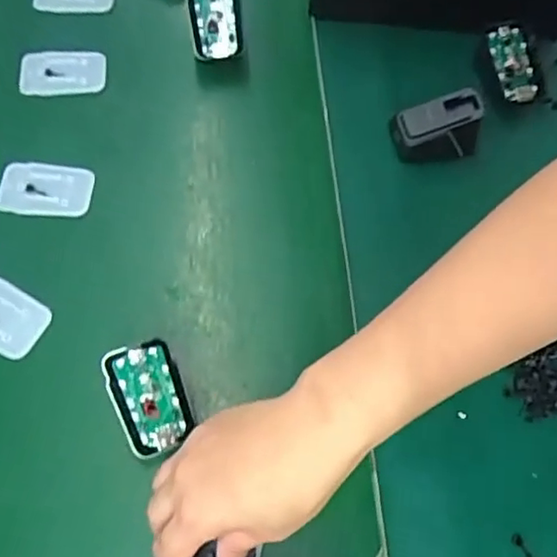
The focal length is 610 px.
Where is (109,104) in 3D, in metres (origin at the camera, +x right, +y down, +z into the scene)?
(-0.180, -0.184, 0.656)

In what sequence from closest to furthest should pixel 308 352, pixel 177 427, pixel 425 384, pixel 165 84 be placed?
1. pixel 425 384
2. pixel 177 427
3. pixel 308 352
4. pixel 165 84

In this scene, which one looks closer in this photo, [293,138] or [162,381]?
[162,381]

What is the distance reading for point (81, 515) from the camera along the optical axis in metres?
0.56

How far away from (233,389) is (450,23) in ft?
1.25

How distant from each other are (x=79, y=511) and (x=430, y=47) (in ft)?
1.73

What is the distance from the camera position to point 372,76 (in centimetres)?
52.0

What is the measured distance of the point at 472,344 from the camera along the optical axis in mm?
278

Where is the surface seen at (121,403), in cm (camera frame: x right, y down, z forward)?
(-9.9, 7.9, 38.0)

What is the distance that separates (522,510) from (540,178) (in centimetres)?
21.9

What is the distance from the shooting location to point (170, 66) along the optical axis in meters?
0.63

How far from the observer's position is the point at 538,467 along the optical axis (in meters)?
0.40

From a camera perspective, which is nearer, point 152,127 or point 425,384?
point 425,384

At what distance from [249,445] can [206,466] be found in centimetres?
2.5

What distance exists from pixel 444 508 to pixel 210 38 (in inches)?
15.86

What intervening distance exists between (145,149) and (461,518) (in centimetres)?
49.8

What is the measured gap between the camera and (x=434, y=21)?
557mm

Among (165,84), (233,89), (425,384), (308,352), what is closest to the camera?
(425,384)

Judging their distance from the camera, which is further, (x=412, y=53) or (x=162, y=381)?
(x=412, y=53)

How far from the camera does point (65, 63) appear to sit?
20.31 inches

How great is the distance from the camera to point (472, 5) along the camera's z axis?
532mm

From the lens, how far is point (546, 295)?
0.28m

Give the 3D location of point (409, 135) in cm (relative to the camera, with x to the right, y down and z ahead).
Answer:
(10.1, -11.0, 47.9)
